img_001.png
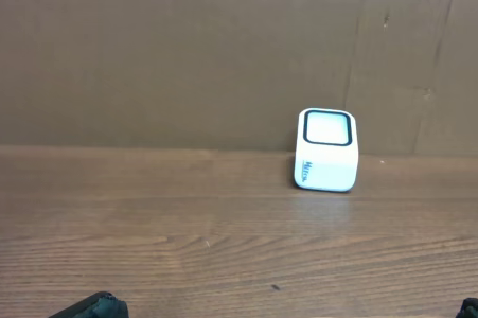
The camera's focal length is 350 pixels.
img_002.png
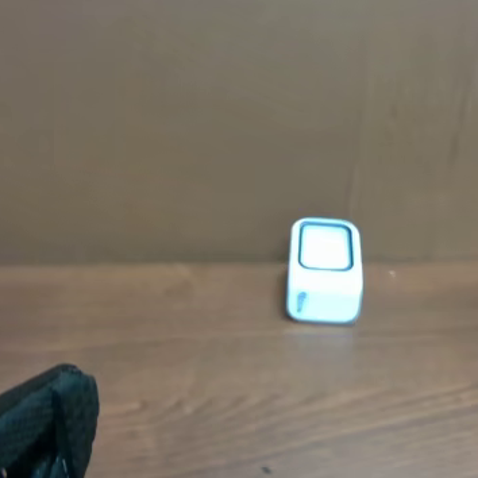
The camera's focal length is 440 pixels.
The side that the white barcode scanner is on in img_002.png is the right.
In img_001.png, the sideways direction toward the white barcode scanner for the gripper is right.
